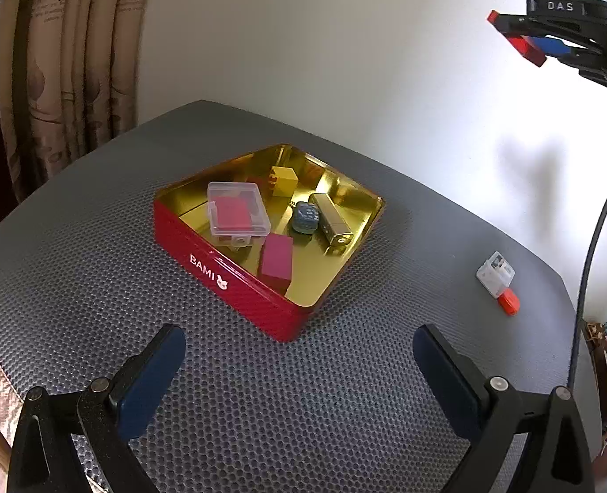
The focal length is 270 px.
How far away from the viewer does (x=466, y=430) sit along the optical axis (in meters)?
0.06

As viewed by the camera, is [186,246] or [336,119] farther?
[336,119]

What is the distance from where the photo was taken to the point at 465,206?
23.31 inches

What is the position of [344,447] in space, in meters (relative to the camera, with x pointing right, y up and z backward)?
(0.035, -0.171, -0.184)

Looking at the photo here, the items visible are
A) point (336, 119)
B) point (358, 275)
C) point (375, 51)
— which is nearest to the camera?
point (358, 275)

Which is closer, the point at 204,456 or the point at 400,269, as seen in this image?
the point at 204,456

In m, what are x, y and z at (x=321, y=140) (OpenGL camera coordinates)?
(0.043, 0.245, -0.598)

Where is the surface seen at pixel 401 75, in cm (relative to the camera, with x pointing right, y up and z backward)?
(21.1, 36.5, -47.2)

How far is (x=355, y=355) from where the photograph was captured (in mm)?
255

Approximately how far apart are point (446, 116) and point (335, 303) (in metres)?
0.49

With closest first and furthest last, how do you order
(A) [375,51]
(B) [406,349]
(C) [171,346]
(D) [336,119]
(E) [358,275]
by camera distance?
(C) [171,346] → (B) [406,349] → (E) [358,275] → (A) [375,51] → (D) [336,119]

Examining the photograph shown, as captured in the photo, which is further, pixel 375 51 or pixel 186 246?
pixel 375 51

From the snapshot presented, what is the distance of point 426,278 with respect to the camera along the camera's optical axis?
36.9 cm

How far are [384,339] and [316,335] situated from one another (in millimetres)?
80

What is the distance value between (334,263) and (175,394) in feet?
0.77

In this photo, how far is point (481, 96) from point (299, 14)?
0.44m

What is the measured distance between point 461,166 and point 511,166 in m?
0.13

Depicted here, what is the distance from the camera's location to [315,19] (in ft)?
1.46

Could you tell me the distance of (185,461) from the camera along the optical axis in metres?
0.14

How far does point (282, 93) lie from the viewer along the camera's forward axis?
1.903 ft

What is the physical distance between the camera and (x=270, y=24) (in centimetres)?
47.3

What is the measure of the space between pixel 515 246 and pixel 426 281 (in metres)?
0.45

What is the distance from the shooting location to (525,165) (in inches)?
18.44
